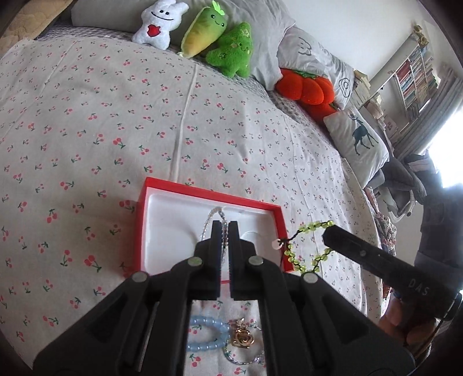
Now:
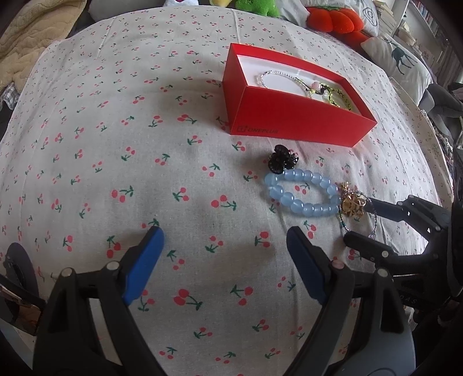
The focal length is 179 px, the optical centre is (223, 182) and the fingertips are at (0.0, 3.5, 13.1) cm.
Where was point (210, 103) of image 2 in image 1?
[117, 242]
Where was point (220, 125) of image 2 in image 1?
[122, 273]
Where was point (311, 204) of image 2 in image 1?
[197, 344]
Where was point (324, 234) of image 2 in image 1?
[208, 362]
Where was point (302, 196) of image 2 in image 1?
[193, 335]
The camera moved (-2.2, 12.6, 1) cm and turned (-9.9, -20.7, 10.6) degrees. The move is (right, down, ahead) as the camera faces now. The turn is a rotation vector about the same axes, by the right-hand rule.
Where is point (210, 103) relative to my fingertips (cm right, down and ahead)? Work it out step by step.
Same point in image 1: (117, 242)
Lens distortion: too large to triangulate
Estimated depth ~ 17.3 cm
Right of the camera ~ -1.4 cm
Down from the camera ~ -8.2 cm
Offset = (right, down, depth) - fingertips = (-1.4, -8.2, 17.3) - (0.0, 3.5, 13.1) = (-1.4, -11.7, 4.2) cm
Between the fingers? no
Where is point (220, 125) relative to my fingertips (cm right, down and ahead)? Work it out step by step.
Same point in image 1: (122, 273)
Lens distortion: too large to triangulate
Estimated depth ~ 16.2 cm
Right of the camera = (x - centre x) * depth / focal length = (220 - 223) * 16.2 / 179 = -0.3 cm
Down from the camera = (y - centre y) * depth / focal length = (125 - 182) * 16.2 / 179 = -5.2 cm
Offset = (right, down, depth) - fingertips = (-0.3, -5.2, 16.2) - (0.0, 3.5, 13.1) = (-0.3, -8.7, 3.1) cm
Between the fingers? no
